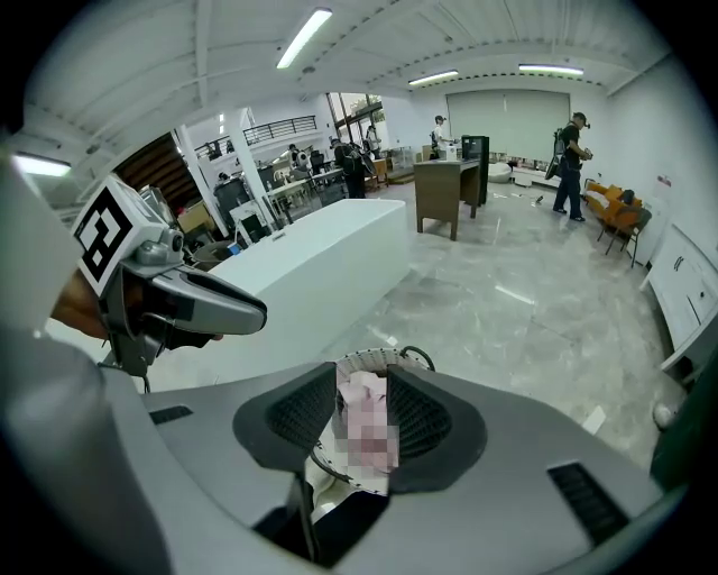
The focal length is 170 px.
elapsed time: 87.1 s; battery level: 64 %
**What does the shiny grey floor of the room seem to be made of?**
It seems to be made of polished stone or tile.

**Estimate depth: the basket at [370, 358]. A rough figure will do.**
Around 58 centimetres.

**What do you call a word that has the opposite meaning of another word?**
An antonym

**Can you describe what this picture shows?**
A wide fisheye view from a gripper shows its dark jaws over a container with pink fabric, in a bright white room where several people stand among tables and other furniture.

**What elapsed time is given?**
87.1 s

